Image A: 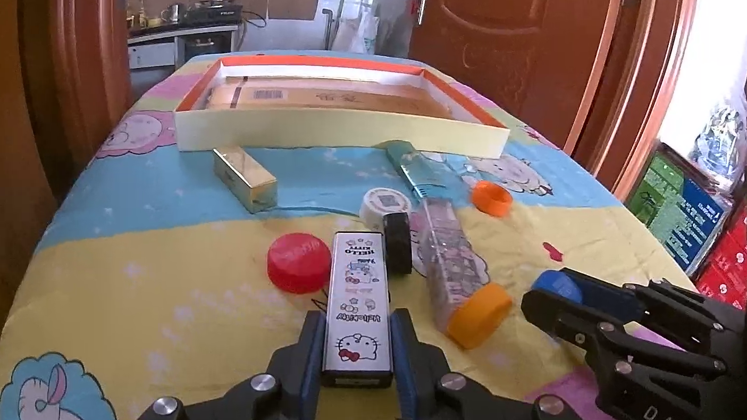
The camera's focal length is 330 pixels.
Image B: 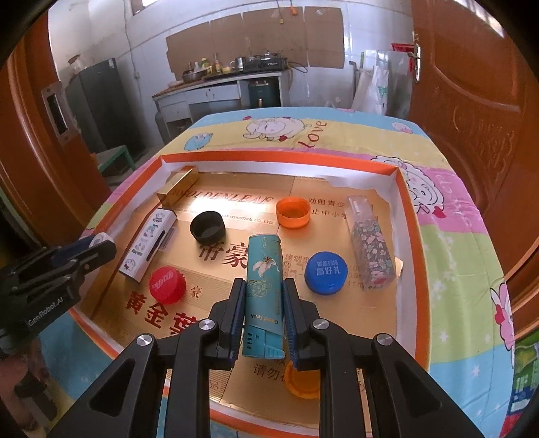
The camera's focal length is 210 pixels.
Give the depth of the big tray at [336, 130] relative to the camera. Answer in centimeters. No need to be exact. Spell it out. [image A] Twenty-five centimetres
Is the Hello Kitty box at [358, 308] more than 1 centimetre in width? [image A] Yes
